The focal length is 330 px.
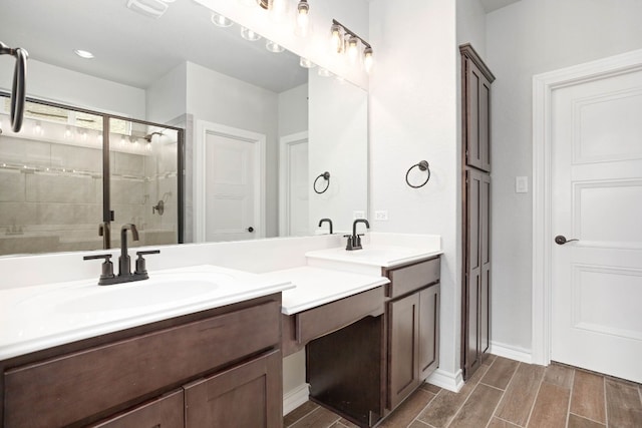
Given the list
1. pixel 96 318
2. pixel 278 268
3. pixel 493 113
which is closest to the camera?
pixel 96 318

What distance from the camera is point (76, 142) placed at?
1119 millimetres

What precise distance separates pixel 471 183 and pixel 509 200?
0.58m

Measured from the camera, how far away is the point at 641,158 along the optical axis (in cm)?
206

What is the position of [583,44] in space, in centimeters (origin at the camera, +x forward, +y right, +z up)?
(222, 177, 114)

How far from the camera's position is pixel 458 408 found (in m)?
1.83

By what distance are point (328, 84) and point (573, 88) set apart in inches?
67.7

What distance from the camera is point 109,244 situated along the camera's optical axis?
1.19 metres

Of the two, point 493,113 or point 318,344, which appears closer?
point 318,344

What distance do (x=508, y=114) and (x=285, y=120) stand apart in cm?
176

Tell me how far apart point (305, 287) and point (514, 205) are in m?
1.89

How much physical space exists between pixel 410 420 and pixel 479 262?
1.14 meters

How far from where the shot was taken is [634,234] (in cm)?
210

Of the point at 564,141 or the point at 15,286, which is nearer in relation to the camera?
the point at 15,286

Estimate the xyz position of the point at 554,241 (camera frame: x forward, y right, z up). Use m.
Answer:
(2.36, 1.67, -0.19)

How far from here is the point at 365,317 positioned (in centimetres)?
162

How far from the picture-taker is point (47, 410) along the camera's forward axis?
2.10ft

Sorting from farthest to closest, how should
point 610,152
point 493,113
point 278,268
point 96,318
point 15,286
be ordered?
point 493,113 > point 610,152 > point 278,268 > point 15,286 > point 96,318

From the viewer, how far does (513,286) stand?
8.12ft

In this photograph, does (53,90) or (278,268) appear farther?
(278,268)

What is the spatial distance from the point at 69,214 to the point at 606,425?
102 inches

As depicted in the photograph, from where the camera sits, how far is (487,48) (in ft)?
8.56

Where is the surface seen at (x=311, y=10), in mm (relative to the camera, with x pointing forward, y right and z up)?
(1973, -57, 1220)
